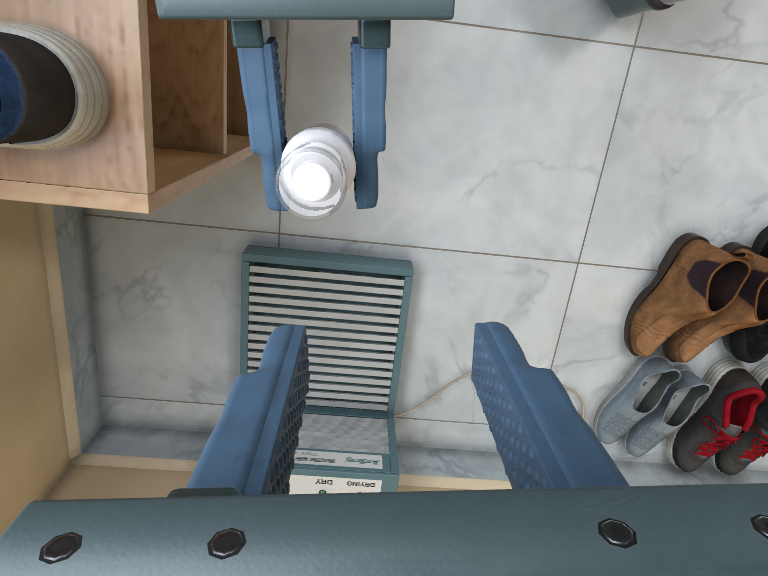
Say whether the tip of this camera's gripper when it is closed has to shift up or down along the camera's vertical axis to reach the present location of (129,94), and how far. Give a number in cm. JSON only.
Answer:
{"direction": "up", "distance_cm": 16.3}

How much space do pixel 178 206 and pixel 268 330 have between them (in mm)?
289

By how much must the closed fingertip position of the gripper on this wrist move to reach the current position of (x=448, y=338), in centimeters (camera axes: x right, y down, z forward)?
(13.5, 8.7, 92.6)

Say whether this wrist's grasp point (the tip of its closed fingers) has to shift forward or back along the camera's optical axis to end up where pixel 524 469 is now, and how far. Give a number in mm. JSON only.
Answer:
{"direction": "back", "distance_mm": 55}

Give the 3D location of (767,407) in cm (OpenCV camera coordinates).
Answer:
(81.8, 25.5, 109.5)

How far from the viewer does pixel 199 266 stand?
1012mm

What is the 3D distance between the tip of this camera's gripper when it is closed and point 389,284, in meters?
0.810

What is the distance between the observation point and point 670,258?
1016 millimetres

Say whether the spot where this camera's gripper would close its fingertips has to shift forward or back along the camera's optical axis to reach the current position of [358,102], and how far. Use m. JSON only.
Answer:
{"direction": "forward", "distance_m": 0.062}

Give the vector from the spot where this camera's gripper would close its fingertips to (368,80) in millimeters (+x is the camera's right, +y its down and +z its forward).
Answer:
(-9, -109, 56)

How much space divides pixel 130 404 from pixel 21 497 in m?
0.273

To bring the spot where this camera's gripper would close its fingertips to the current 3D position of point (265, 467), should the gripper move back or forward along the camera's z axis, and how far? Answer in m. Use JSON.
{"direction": "back", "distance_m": 0.065}

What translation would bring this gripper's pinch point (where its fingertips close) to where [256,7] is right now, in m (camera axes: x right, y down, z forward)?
(-0.049, -0.124, 0.027)

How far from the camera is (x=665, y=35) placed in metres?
0.892

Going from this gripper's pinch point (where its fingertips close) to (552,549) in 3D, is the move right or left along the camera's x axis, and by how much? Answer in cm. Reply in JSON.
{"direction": "right", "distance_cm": 1.9}

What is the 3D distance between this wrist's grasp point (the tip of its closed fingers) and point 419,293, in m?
0.889

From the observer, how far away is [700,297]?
92.5 cm

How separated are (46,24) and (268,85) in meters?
0.257

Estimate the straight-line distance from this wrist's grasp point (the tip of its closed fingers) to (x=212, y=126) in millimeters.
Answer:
561

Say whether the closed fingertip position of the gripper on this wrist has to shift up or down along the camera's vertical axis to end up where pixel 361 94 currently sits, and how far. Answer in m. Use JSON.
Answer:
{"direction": "up", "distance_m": 0.104}
